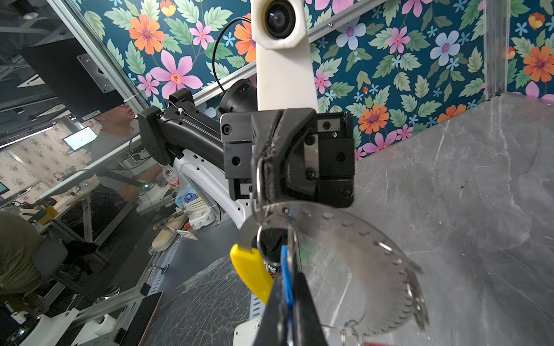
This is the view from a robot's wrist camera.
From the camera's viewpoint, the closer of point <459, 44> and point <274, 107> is point <274, 107>.
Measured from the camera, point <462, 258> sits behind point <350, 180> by 19.2 cm.
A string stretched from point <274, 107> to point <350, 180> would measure 7.8 cm.
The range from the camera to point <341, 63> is 62.1 cm.
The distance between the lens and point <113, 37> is 57.8 cm.
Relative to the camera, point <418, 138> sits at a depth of 62.4 cm.
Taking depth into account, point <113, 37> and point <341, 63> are 63.3 cm apart.
